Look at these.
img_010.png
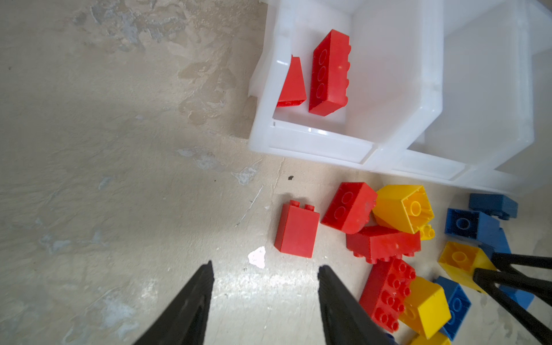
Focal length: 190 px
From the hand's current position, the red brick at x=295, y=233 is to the right.
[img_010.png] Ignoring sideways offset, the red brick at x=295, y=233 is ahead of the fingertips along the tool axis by 0.065 m.
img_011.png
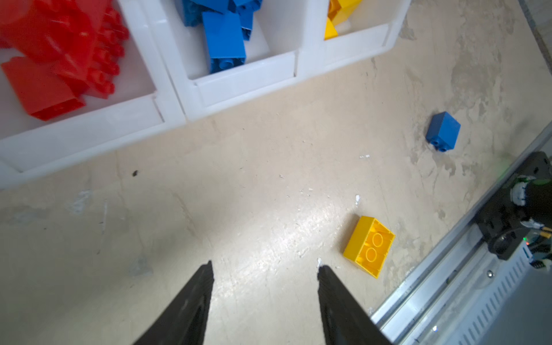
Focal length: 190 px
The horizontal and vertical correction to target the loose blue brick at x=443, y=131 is 0.232 m to the right and 0.014 m up.
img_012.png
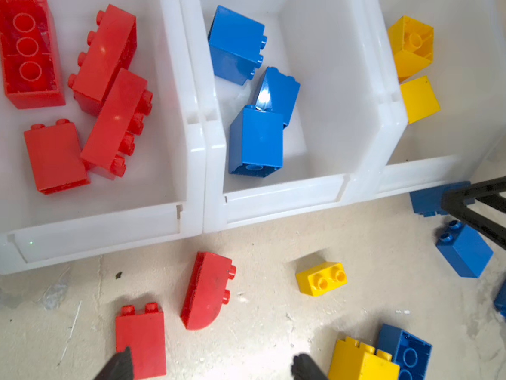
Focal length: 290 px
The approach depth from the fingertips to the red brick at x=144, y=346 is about 0.070 m.
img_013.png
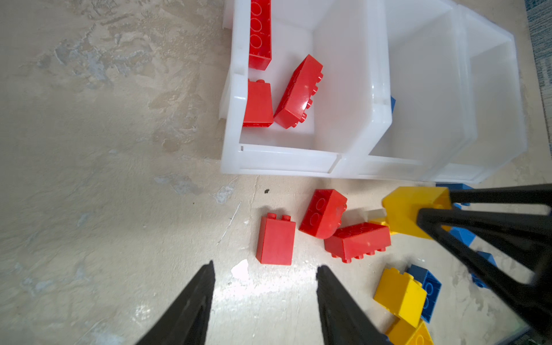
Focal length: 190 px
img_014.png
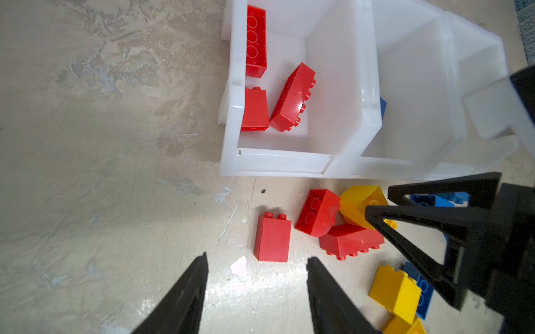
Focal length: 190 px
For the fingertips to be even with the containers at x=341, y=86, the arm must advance 0.129 m.
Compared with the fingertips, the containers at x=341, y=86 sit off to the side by 0.082 m to the right.
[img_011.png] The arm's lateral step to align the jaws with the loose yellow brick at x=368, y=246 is 0.105 m to the right.
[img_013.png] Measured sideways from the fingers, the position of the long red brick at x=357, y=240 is 0.092 m to the right.
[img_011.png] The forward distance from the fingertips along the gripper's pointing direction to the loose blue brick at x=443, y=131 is 0.179 m.
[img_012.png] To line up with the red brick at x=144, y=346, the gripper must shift left.
